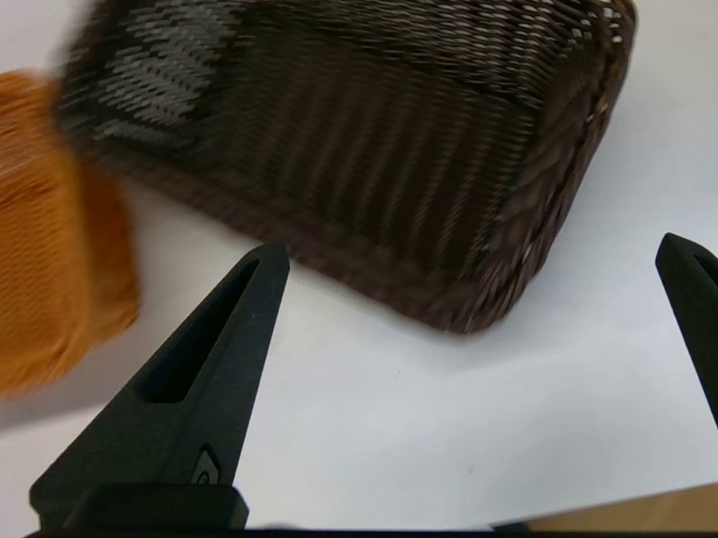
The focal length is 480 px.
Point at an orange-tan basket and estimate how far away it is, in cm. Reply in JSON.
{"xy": [16, 239], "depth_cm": 39.3}
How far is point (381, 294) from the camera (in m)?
0.253
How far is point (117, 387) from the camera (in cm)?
37.0
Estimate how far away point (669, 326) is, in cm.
31.2
